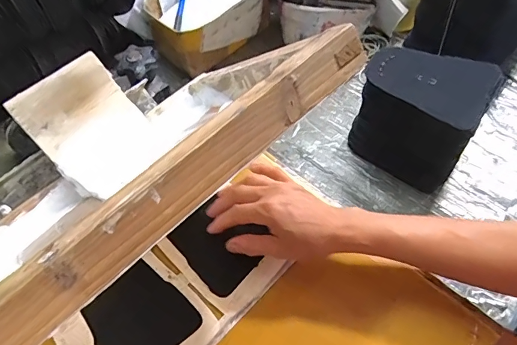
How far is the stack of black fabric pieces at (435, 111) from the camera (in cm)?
52.5
